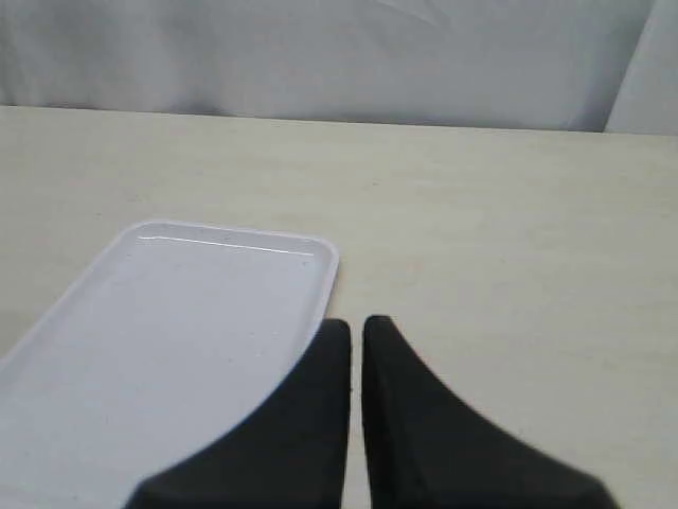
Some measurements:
Is it more than 100 cm from the camera to the spot at (x=279, y=16)? Write 1 for yes and 0 for no.
Answer: 0
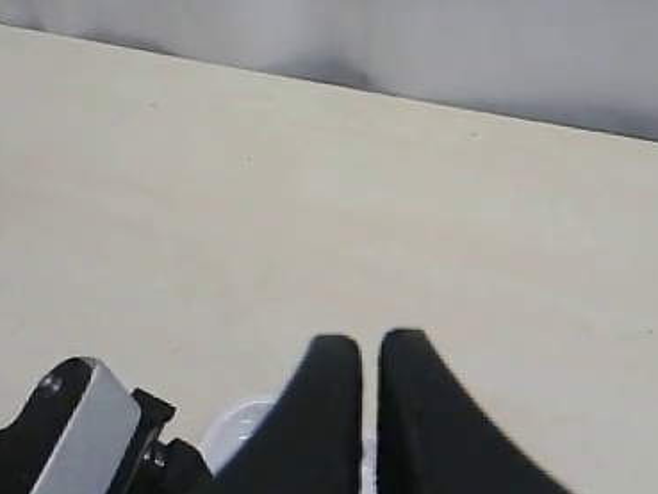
Is it more than 96 cm from the camera to the spot at (x=523, y=416)? Write 1 for yes and 0 for no.
Answer: 0
